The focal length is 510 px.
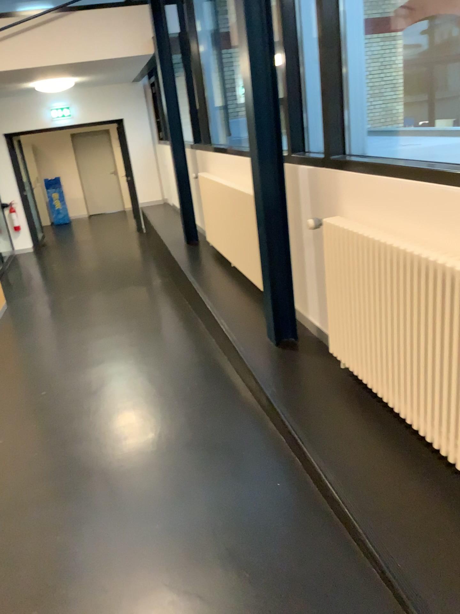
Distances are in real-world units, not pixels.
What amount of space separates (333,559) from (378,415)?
0.79 metres

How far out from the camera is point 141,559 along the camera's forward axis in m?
1.89

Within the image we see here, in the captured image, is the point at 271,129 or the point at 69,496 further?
the point at 271,129

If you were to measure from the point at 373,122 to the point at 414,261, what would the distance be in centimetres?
114

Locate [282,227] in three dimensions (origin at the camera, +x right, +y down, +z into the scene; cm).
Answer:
(32, -43, 305)

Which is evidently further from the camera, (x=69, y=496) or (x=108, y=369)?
(x=108, y=369)

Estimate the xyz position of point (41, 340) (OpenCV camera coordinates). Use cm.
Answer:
(-172, 37, 467)

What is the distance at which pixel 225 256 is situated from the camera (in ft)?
15.7

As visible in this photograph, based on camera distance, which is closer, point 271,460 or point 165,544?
point 165,544

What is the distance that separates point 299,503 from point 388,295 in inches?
36.1

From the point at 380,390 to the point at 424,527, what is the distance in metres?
0.69

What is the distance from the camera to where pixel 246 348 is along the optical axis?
3.24 meters

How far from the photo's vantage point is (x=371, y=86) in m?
2.59

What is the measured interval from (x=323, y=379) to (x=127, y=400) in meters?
1.27

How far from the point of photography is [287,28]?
8.78ft

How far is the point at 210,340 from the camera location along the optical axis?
13.3ft

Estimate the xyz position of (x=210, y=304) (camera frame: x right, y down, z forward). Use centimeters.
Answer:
(-15, 4, 419)

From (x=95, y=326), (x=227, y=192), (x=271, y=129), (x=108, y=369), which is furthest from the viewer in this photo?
(x=95, y=326)

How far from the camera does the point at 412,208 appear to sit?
2.01 meters

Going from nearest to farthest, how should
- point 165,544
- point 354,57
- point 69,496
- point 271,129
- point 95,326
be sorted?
point 165,544
point 69,496
point 354,57
point 271,129
point 95,326

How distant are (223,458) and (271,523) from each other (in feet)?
1.71

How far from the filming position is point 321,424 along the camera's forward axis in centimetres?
238

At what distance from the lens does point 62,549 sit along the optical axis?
78.7 inches
